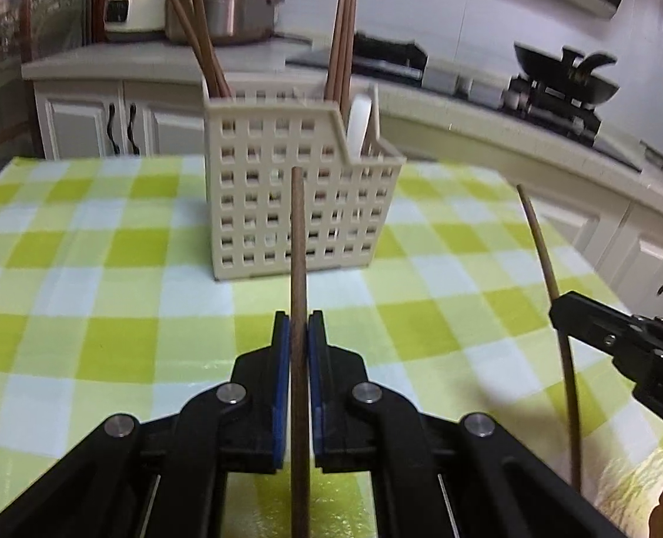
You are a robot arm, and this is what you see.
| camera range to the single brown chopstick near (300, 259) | 14.9 centimeters |
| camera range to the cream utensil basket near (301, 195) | 17.3 centimeters |
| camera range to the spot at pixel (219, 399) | 7.5 centimeters |
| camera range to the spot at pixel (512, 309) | 31.6 centimeters |
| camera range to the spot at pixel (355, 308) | 28.9 centimeters |
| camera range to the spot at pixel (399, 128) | 58.0 centimeters |
